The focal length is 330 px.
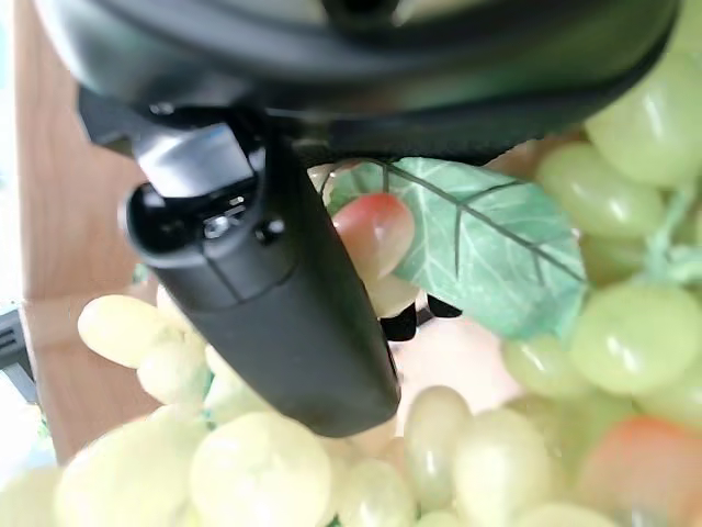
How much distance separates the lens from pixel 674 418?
0.073 metres

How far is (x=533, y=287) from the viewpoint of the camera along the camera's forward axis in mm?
78

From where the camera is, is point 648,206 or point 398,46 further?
point 648,206

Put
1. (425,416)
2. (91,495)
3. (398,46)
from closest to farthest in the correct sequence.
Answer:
(398,46) → (91,495) → (425,416)

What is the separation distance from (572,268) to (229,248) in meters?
0.073

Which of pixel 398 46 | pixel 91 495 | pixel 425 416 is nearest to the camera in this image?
pixel 398 46

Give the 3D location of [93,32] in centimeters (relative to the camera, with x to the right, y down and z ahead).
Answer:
(-3.1, -2.9, 4.0)

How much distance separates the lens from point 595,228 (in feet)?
0.243

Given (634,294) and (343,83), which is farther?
(634,294)

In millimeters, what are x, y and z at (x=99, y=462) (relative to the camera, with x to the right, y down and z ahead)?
(-53, 40, 70)

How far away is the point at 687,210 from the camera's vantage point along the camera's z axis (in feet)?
0.222

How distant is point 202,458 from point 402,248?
62mm

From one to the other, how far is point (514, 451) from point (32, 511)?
119mm

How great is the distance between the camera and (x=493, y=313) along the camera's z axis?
83 mm

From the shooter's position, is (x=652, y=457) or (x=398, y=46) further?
(x=652, y=457)

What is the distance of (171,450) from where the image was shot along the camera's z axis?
71mm

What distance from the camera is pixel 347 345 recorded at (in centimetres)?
6.8

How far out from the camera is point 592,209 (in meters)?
0.073

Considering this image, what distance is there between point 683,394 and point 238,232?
97 mm

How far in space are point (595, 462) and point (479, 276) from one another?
0.050 m

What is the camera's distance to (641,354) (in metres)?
0.070

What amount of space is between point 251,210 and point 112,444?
0.064 metres

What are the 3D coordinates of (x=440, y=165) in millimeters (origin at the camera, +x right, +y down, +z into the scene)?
(21, -25, 76)
